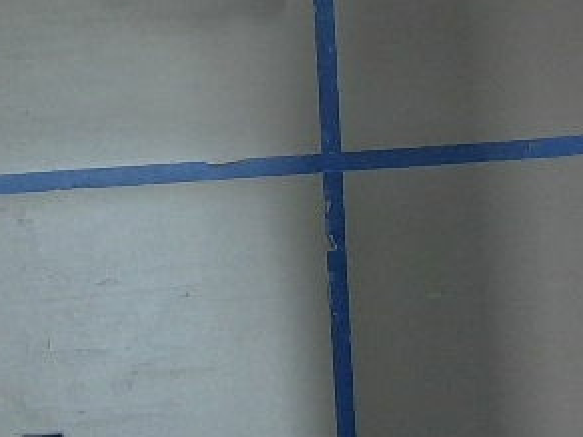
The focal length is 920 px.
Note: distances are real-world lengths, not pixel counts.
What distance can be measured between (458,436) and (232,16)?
25.1 centimetres

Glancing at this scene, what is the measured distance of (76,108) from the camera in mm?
461

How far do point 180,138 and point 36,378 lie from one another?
0.148m

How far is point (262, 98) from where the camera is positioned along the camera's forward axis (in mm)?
463

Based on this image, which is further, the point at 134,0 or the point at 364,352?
the point at 364,352

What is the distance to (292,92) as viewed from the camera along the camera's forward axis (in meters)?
0.463

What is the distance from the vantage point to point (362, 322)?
1.612 ft

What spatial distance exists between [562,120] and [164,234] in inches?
8.32

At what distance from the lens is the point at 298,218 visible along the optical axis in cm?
47.8

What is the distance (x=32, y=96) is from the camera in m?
0.458

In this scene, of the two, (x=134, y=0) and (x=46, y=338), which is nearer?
(x=134, y=0)

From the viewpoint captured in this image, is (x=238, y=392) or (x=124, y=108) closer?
(x=124, y=108)

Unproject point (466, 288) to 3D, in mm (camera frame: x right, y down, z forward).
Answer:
(91, 36, 489)

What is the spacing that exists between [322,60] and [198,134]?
0.240ft

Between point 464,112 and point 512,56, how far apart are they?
0.037m

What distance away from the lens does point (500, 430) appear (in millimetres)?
508

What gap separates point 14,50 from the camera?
45.3cm

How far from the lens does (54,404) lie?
49.5 cm

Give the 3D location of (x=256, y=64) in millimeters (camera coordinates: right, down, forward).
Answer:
(-18, -77, 460)

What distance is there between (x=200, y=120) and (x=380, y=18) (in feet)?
0.341

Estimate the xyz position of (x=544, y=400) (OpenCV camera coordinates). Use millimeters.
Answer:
(134, 95, 505)
